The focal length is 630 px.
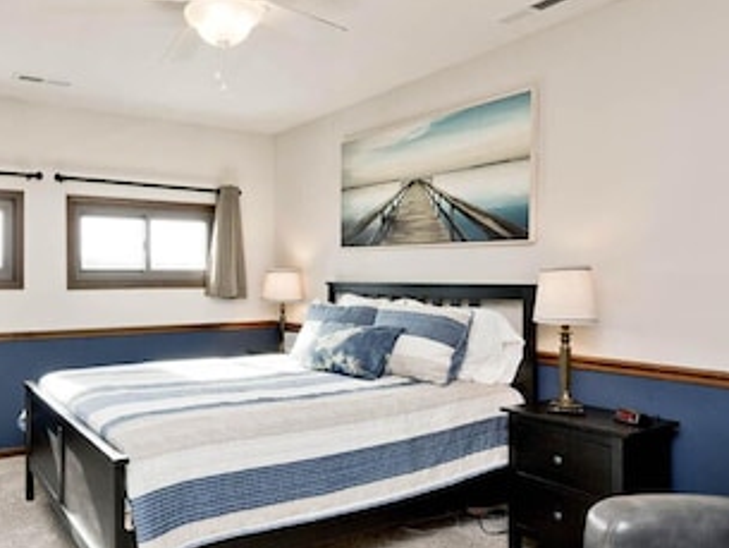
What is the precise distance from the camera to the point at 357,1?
300cm

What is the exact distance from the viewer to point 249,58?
3641 mm

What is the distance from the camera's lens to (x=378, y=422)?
9.57ft

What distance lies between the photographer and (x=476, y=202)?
391cm

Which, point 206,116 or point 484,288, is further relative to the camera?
point 206,116

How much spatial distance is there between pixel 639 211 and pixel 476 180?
3.11 feet

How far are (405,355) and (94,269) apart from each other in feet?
8.33

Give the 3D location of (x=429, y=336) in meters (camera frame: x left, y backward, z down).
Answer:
(-0.31, -3.64, 0.34)

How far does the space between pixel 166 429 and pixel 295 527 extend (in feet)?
2.26

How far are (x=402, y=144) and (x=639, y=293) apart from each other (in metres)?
1.77

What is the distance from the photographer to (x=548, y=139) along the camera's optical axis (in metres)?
3.59

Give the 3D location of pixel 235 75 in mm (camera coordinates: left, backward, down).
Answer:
(845, -3918, -1259)

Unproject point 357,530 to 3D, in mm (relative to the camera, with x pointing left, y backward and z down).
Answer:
(60, -2787, 1110)

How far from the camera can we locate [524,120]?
3.68 m

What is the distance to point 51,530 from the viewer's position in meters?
2.92

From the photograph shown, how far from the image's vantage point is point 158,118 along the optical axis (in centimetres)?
479

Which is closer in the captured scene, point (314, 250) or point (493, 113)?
point (493, 113)

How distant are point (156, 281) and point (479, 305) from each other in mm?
2530

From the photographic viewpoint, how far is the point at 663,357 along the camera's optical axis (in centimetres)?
316

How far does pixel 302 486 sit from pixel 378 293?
204 centimetres

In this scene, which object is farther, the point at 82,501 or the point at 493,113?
the point at 493,113

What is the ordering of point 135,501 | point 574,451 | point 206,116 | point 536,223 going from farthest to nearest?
point 206,116, point 536,223, point 574,451, point 135,501

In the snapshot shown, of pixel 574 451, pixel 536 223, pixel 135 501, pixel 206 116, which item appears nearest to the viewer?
pixel 135 501
